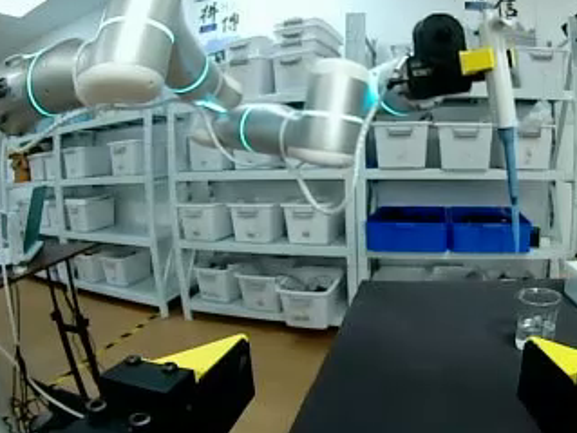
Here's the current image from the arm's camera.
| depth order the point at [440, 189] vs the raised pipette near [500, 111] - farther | point at [440, 189] |
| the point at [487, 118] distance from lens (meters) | 1.99 |
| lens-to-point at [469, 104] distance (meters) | 2.01 |
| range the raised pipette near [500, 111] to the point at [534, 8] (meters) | 2.40 |
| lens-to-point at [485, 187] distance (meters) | 2.17 |
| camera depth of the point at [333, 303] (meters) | 2.05 |
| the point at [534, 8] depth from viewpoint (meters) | 1.86 |
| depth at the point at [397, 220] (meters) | 2.23 |
